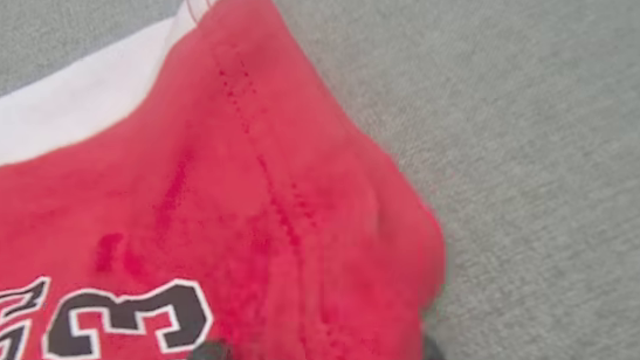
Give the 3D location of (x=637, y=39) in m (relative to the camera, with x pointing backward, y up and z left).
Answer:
(-0.131, 0.029, -0.067)

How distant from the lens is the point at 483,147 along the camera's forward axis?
0.123 meters

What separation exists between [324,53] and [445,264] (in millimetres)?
72

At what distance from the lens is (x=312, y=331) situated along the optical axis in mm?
94

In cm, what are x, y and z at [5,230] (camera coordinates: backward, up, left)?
(-13.7, -1.2, 7.5)

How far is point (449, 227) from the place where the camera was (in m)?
0.113

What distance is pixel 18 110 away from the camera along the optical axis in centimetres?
17.8

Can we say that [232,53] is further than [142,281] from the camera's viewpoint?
Yes

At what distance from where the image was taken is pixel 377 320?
9.6 cm

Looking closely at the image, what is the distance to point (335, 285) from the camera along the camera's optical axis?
9.9 cm

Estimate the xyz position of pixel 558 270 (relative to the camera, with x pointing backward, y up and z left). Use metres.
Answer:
(-0.101, -0.016, -0.042)

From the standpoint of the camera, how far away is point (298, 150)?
0.402 ft

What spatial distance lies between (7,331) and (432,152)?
9.5 centimetres

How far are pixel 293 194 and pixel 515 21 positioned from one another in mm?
70

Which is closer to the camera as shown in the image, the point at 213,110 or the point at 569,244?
the point at 569,244

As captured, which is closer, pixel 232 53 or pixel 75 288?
pixel 75 288

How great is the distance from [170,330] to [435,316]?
0.162 ft

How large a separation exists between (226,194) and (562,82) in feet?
0.244

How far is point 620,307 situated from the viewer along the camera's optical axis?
95 mm

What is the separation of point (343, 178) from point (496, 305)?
38mm

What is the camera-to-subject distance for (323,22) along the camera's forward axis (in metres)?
0.165
